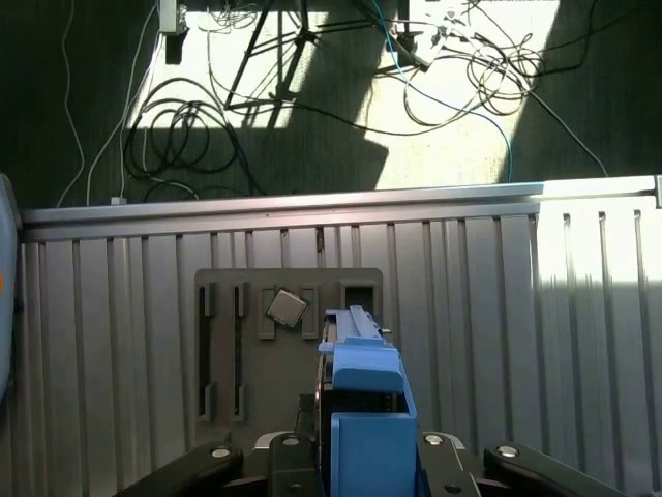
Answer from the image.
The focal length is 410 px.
The true width of the small chip is 33 mm.
